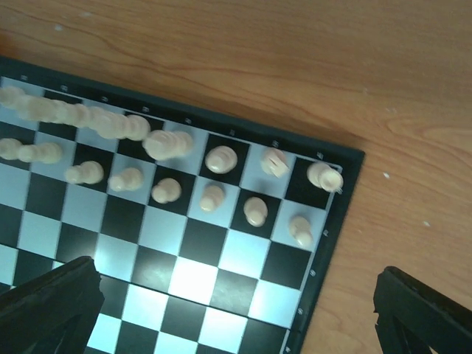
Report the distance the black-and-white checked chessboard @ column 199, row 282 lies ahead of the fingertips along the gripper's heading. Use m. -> 0.090
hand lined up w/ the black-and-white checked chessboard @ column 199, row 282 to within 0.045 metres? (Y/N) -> N
